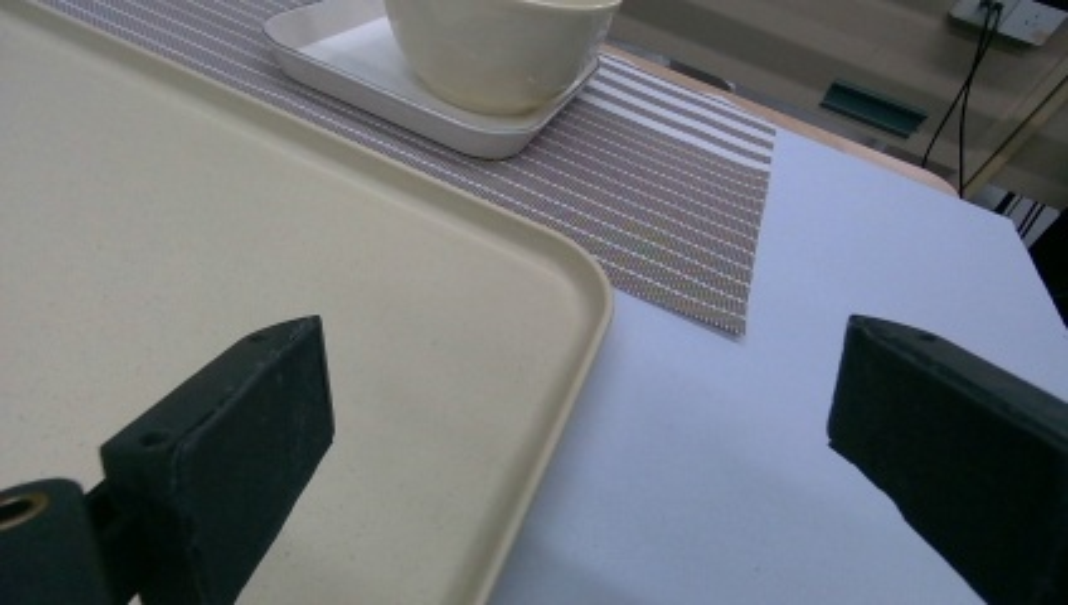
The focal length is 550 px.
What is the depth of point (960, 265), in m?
0.292
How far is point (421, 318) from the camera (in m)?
0.177
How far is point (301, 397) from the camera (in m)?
0.084
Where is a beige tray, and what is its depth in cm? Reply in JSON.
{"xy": [202, 223], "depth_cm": 18.5}
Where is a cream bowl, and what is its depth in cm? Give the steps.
Pixel: (499, 54)
Edges: (406, 56), (593, 56)
Size in pixels = 593 − 406 = 187 px
Real size ≈ 9.0 cm
Depth = focal length × real size ÷ size in pixels = 550 × 9.0 ÷ 187 = 26.5 cm
